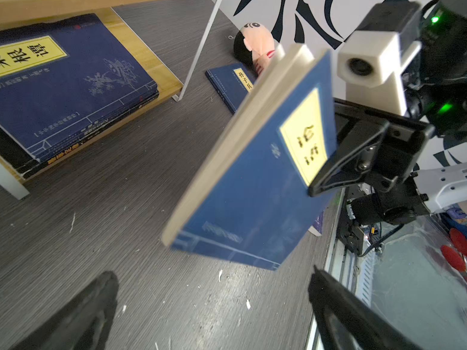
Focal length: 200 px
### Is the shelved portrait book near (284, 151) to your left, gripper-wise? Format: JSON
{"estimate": false}

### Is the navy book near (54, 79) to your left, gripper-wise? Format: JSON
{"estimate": true}

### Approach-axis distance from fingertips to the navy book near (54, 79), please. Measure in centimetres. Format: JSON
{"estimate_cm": 19.8}

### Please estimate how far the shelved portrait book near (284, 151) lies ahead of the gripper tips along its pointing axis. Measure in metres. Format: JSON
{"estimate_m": 0.057}

